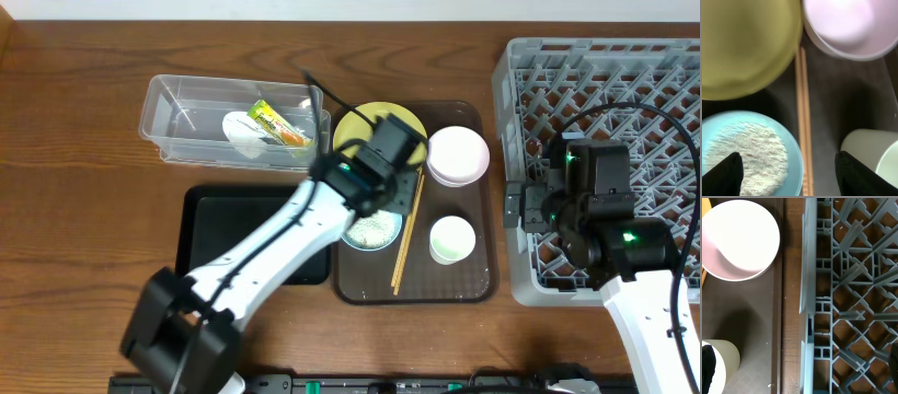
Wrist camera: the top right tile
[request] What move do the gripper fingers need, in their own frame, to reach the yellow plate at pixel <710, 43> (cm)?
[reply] left: 8.8 cm; up: 4.0 cm; forward: 13.8 cm
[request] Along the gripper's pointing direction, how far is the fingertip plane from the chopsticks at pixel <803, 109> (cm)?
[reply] 12.2 cm
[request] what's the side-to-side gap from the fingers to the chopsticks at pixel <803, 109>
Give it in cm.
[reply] right: 2.1 cm
